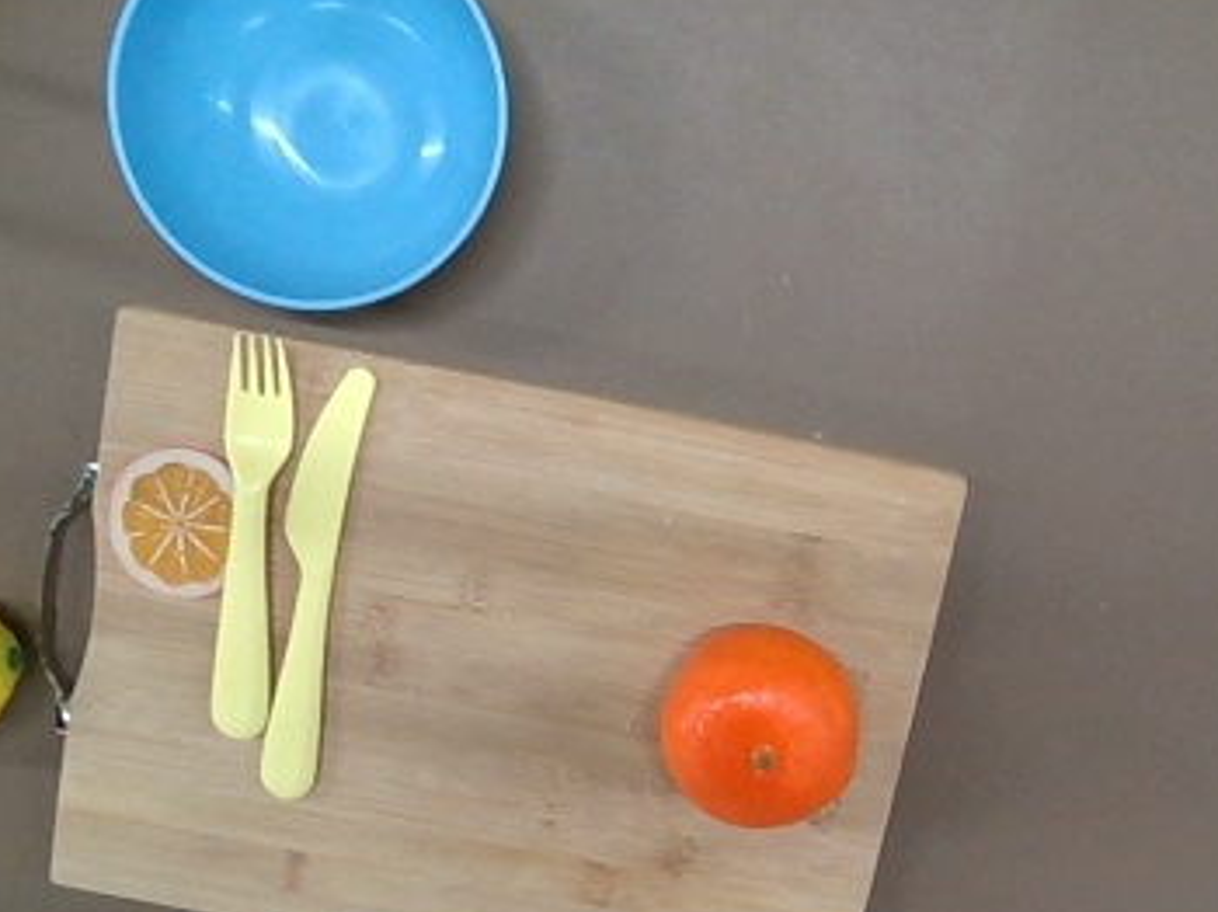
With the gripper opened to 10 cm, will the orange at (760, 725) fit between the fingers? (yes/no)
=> Yes.
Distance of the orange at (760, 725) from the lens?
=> Estimated at 19.0 in.
